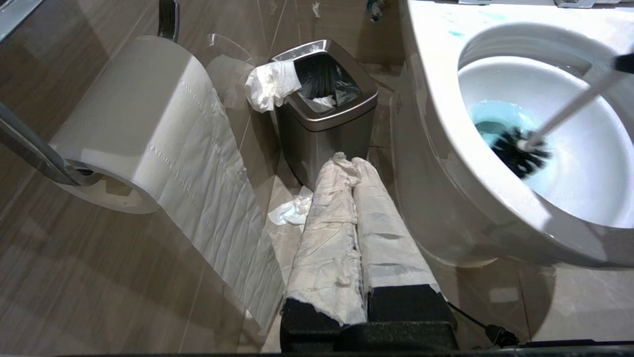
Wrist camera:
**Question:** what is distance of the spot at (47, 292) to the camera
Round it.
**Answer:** About 25cm.

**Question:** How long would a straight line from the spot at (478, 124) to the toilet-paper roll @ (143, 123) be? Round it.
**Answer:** Around 65cm.

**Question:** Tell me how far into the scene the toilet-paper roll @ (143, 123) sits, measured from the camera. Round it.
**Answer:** I'd say 20cm.

